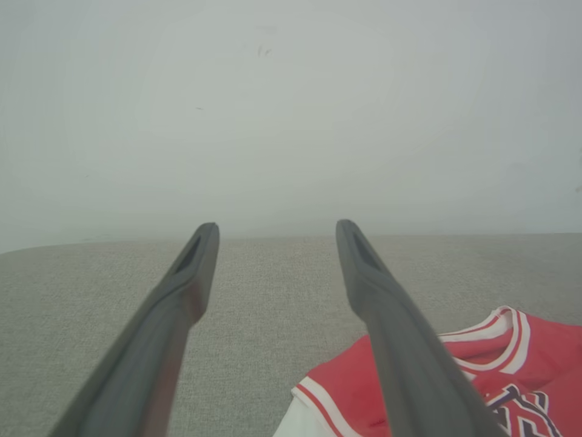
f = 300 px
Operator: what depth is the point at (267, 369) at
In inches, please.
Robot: Around 9.9in
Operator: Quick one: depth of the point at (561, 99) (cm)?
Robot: Around 56.0cm
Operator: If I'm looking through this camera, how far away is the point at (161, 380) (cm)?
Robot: Around 6.2cm
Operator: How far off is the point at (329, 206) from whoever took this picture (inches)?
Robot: Around 23.9in
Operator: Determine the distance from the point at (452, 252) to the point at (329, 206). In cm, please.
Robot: Around 24.8cm
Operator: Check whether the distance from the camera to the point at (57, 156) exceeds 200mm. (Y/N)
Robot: Y
